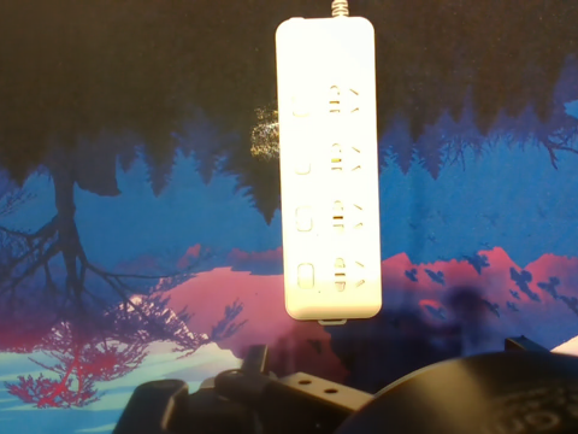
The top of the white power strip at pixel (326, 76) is three centimetres above the table.
